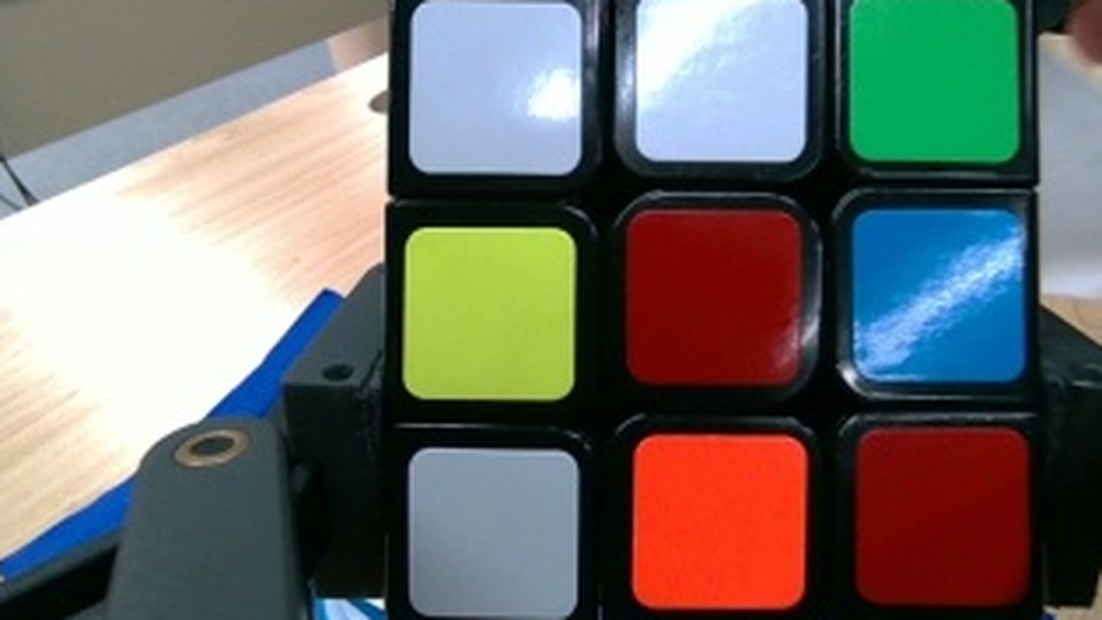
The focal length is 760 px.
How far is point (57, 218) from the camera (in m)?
0.383
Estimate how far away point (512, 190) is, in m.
0.074
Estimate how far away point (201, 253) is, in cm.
34.2
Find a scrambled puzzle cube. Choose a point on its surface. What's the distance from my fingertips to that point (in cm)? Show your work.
Where the fingertips would meet: at (663, 333), depth ≈ 11.2 cm
Scrambled puzzle cube: at (711, 260), depth ≈ 7.3 cm
Ahead = object depth − fingertip depth = 7.3 − 11.2 = -3.9 cm
Right of the fingertips ≈ 0.1 cm
Down from the fingertips ≈ -0.9 cm
Total distance = √(ahead² + right² + down²) = √((-3.9)² + 0.1² + (-0.9)²) = 4.0 cm
